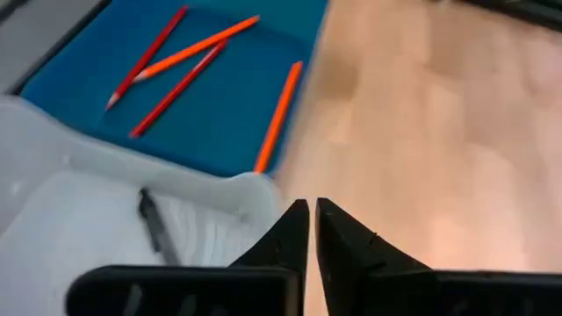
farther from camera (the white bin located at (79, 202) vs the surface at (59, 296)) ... the white bin located at (79, 202)
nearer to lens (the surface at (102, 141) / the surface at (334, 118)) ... the surface at (102, 141)
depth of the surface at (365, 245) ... 7 centimetres
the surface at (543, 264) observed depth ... 27 centimetres
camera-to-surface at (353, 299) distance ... 6 centimetres
